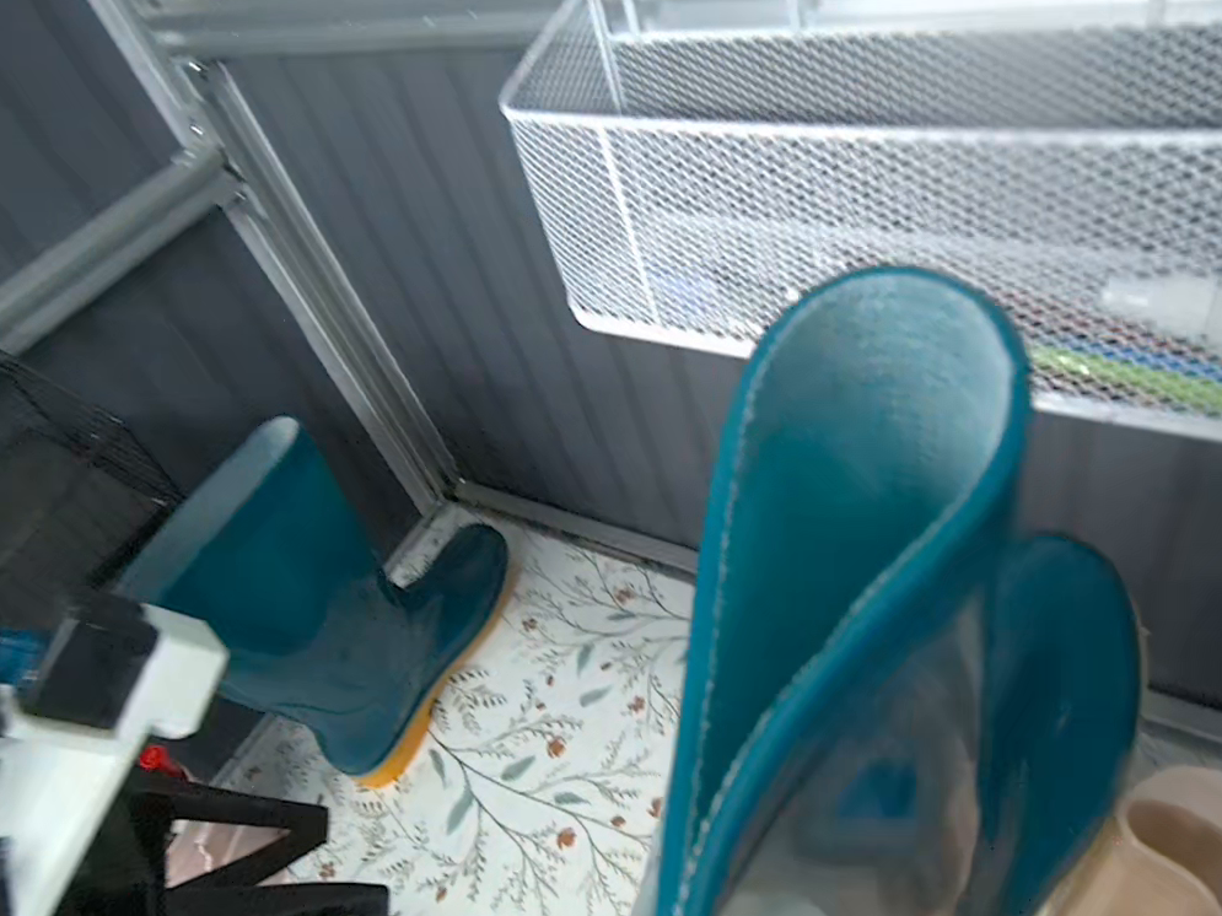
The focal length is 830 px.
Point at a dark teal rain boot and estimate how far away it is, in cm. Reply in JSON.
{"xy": [346, 646], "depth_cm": 61.2}
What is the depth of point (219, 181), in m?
0.674
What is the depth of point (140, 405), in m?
0.677
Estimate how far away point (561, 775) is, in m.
0.664
